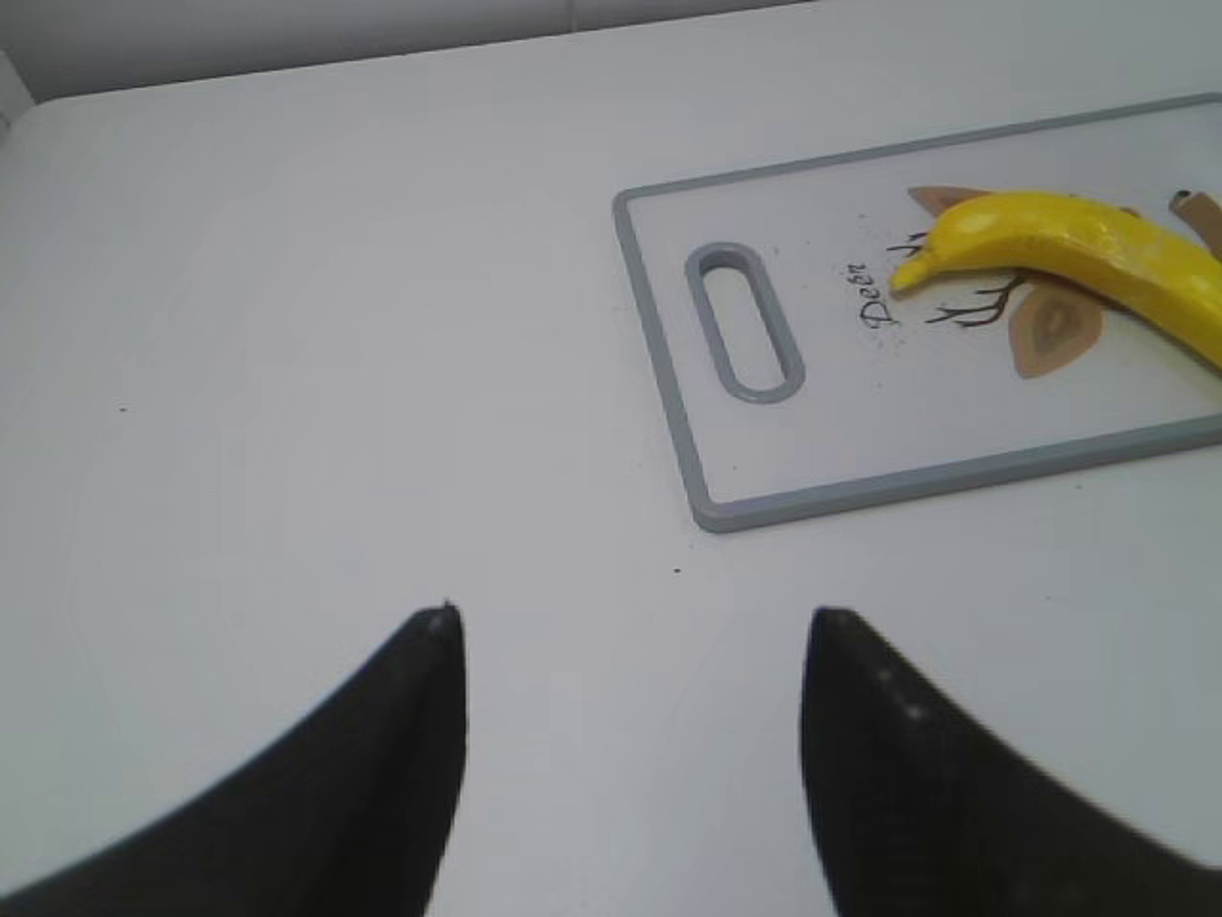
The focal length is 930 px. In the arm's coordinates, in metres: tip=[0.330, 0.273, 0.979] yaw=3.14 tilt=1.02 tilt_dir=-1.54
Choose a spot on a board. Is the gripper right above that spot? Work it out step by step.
Board: at (858, 501)
Going straight down, the gripper lands: below the image
Gap right in the image: about 0.088 m
Gap up in the image: about 0.171 m
Image right, in the arm's axes = (cos(yaw), sin(yaw)) = (cos(3.14), sin(3.14)) = (-1.000, 0.002)
Image up, in the arm's axes = (-sin(yaw), cos(yaw)) = (-0.002, -1.000)
Move = gap right * image right + gap up * image up = 0.088 * (-1.000, 0.002) + 0.171 * (-0.002, -1.000) = (-0.088, -0.171) m
Goal = tip + move = (0.330, 0.273) + (-0.088, -0.171) = (0.242, 0.102) m
Length of the move = sqrt((-0.088)^2 + (-0.171)^2) = 0.192 m
Lined up (within 0.02 m)? 0.192 >= 0.02, so no
